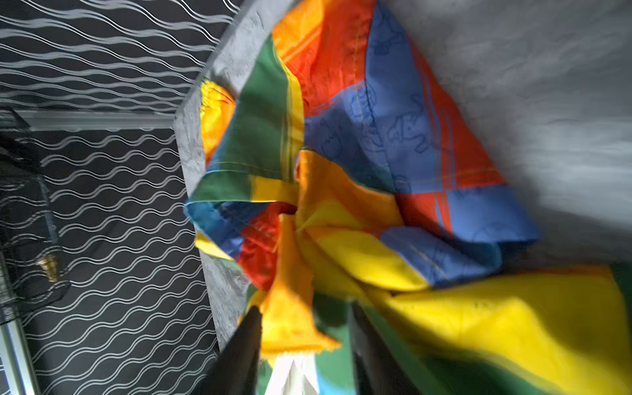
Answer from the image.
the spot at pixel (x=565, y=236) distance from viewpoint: 10.8 cm.
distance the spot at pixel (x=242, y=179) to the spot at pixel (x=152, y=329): 72.3 cm.
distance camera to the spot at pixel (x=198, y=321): 72.8 cm.
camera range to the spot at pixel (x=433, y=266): 11.0 cm.
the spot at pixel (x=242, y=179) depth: 17.7 cm.
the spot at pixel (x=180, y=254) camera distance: 70.3 cm.
